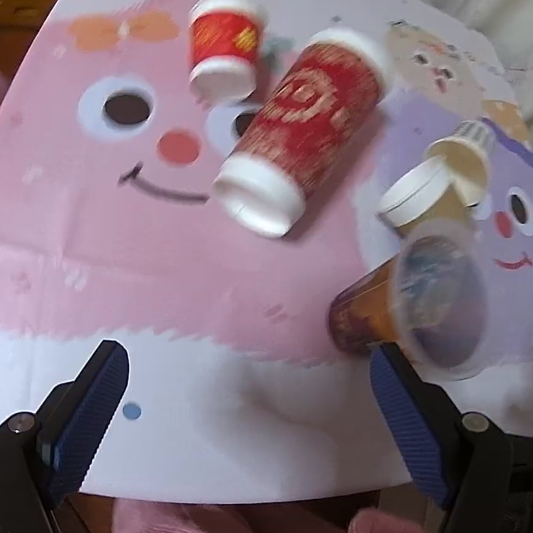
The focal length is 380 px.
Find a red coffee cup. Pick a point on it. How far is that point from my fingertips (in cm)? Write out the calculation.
Where the fingertips would meet: pixel (251, 337), depth ≈ 13.1 cm
Red coffee cup: pixel (328, 93), depth ≈ 26.5 cm
Forward = object depth - fingertip depth = 26.5 - 13.1 = 13.4 cm
Right of the fingertips ≈ 5.7 cm
Down from the fingertips ≈ -14.2 cm
Distance = √(forward² + right² + down²) = √(13.4² + 5.7² + (-14.2)²) = 20.3 cm
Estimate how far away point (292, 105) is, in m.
0.260
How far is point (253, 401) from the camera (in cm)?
25.9
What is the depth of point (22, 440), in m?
0.064
